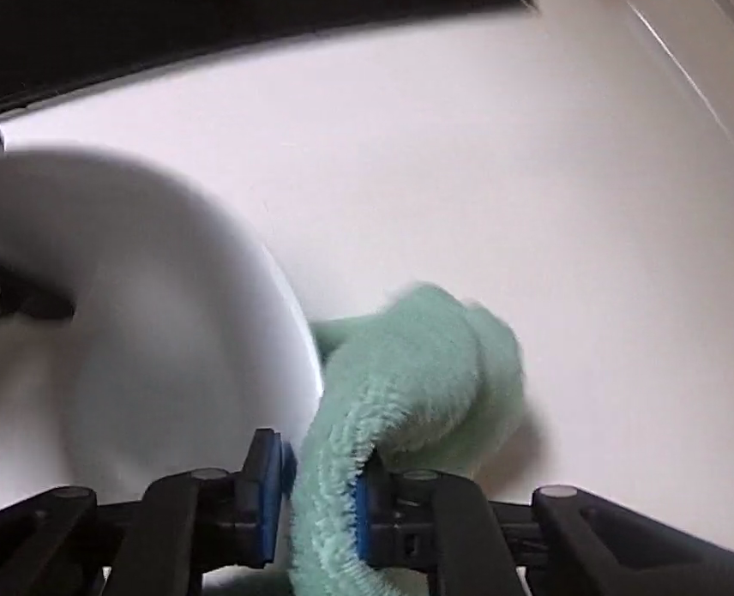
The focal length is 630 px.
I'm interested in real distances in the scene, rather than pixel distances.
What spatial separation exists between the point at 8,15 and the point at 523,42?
28.1 cm

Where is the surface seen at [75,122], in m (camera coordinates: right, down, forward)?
(-0.128, -0.078, 0.255)

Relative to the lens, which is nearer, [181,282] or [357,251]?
[181,282]

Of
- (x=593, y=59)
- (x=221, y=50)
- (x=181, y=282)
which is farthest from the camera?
(x=593, y=59)

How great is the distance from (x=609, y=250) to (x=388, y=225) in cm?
10.9

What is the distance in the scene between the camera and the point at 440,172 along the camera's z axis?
0.286 m

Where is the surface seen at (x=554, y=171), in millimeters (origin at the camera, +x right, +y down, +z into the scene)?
(93, -61, 303)

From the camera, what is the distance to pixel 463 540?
0.077 meters

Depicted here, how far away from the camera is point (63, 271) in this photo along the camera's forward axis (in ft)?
0.612

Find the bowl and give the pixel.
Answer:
(125,304)

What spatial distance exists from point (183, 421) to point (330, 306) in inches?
3.05

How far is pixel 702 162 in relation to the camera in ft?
1.098

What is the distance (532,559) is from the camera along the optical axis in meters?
0.082

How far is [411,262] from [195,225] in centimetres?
11.9

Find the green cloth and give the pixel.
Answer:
(406,373)

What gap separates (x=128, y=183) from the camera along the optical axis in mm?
168

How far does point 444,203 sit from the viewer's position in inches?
11.01

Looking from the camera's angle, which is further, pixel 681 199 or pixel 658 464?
pixel 681 199

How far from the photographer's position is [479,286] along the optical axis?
267 mm
